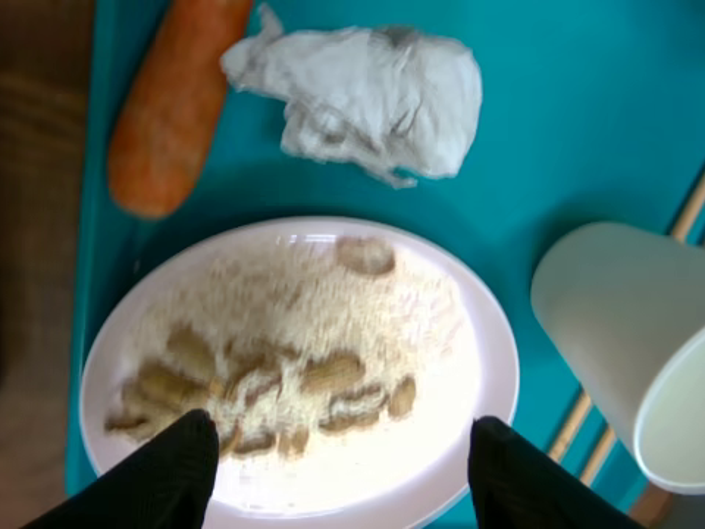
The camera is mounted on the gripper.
Q1. Is the white bowl at <400, 500> positioned to the left or right of the gripper in this frame?
A1. Right.

Q2. my fingertips and the carrot: how far apart?
A2. Approx. 102 mm.

Q3. How far is the fingertip position from the teal tray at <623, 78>?
A3. Approx. 174 mm.

